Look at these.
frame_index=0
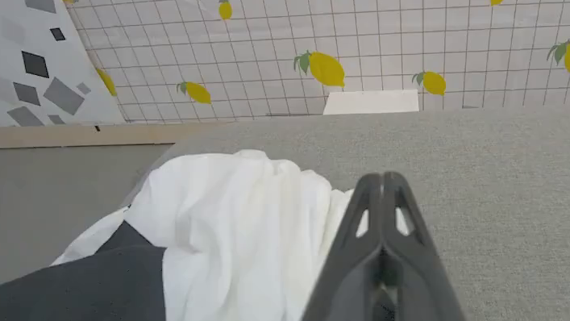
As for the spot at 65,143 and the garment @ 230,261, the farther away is the spot at 65,143.
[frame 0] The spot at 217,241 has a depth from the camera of 22 cm.
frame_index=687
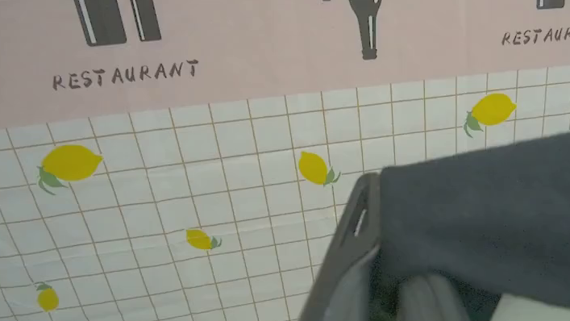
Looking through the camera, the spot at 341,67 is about 53 cm away.
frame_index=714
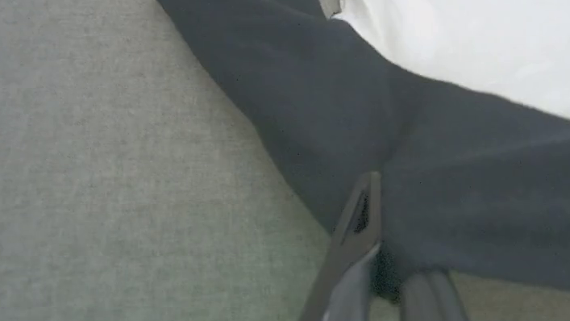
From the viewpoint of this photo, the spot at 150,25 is 23 cm away.
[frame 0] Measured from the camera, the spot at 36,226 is 105 cm away.
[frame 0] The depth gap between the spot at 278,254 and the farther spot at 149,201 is 7 cm.
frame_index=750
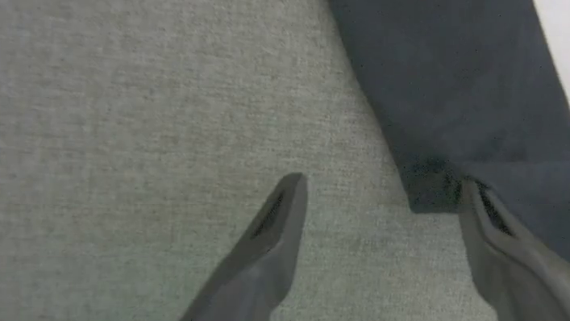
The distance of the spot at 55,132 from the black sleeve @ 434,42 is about 12 cm.
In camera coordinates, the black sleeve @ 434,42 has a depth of 13 cm.
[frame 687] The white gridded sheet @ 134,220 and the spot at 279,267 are 22 cm apart.
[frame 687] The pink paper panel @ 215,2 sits 51 cm from the camera.
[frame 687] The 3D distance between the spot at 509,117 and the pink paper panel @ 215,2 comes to 44 cm.
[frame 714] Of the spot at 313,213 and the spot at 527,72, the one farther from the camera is the spot at 527,72.
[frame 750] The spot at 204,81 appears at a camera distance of 13 cm.
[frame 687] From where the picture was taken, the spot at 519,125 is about 56 cm away.
